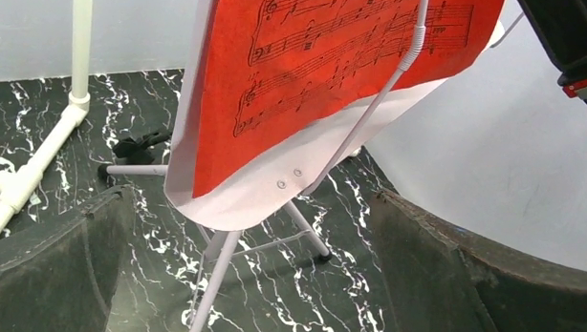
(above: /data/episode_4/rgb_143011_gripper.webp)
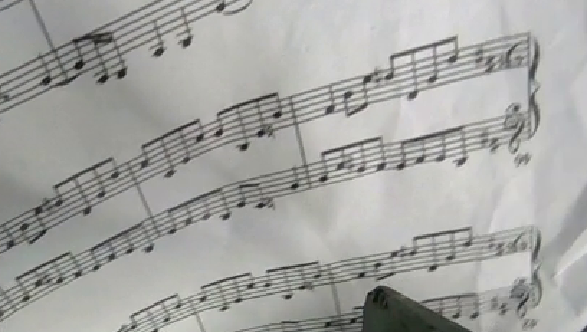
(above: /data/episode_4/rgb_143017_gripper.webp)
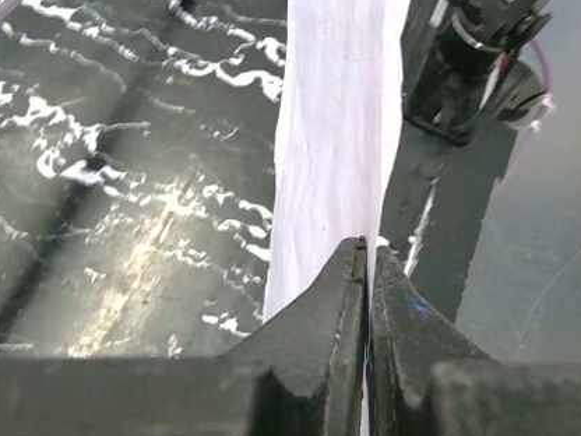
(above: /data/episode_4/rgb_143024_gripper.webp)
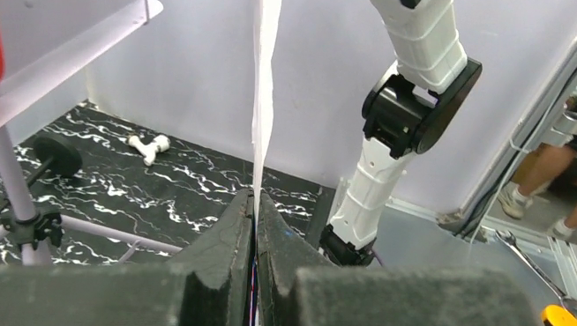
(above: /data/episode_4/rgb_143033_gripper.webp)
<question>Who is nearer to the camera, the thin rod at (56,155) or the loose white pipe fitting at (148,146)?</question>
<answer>The thin rod.</answer>
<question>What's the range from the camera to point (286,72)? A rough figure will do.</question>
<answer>Around 0.82 meters.</answer>
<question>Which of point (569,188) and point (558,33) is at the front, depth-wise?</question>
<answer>Point (558,33).</answer>
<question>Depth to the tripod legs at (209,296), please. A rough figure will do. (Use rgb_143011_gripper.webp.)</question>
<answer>Around 0.45 meters.</answer>
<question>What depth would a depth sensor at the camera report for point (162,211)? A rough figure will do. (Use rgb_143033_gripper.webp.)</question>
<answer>Around 0.79 meters.</answer>
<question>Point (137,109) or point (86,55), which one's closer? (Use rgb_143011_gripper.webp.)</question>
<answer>Point (86,55).</answer>
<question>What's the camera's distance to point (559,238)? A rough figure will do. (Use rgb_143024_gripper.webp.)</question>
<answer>Around 0.56 meters.</answer>
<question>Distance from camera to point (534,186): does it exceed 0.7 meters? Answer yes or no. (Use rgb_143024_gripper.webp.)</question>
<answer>No.</answer>
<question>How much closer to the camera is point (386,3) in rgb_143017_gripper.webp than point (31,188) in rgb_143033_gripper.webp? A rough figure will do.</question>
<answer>0.61 meters.</answer>
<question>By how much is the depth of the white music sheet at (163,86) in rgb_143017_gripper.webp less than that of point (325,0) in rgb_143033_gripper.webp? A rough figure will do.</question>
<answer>0.58 meters.</answer>
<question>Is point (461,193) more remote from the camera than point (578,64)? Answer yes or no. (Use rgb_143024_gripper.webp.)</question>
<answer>No.</answer>
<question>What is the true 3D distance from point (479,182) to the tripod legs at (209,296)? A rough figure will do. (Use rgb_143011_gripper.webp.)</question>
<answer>Around 0.58 meters.</answer>
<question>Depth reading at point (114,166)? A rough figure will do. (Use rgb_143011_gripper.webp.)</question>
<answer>Around 0.64 meters.</answer>
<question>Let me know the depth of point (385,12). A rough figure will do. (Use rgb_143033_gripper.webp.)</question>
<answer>Around 0.35 meters.</answer>
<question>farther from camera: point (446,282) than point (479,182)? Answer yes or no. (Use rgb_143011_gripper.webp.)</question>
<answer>No.</answer>
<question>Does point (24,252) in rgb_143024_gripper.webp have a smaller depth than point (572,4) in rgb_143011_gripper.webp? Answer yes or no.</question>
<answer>No.</answer>
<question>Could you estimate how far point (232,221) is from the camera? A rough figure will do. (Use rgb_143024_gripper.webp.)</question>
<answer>Around 0.51 meters.</answer>
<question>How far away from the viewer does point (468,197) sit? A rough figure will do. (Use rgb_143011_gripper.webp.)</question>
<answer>Around 0.83 meters.</answer>
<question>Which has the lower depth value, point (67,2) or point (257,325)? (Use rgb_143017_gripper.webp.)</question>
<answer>Point (67,2).</answer>
